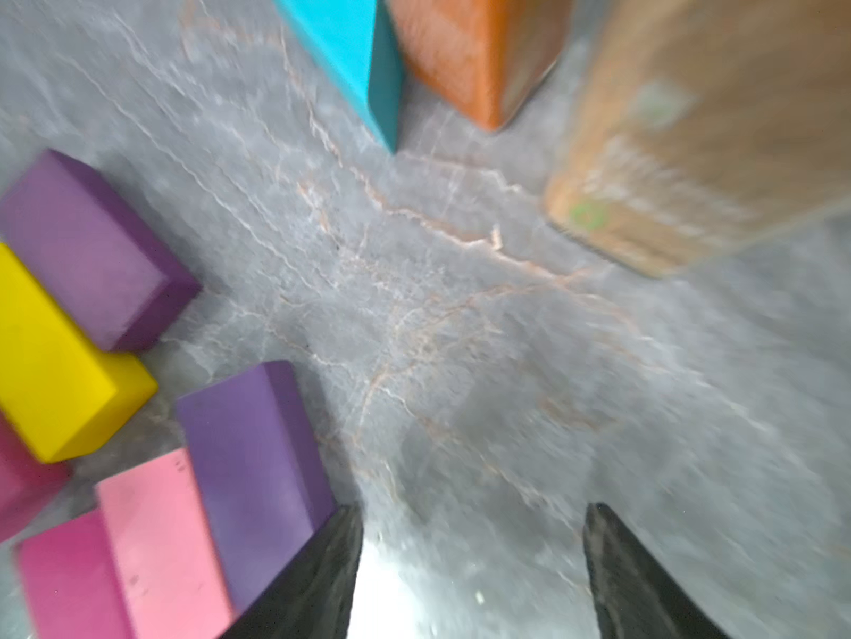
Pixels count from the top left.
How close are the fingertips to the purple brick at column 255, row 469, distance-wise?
6.5 centimetres.
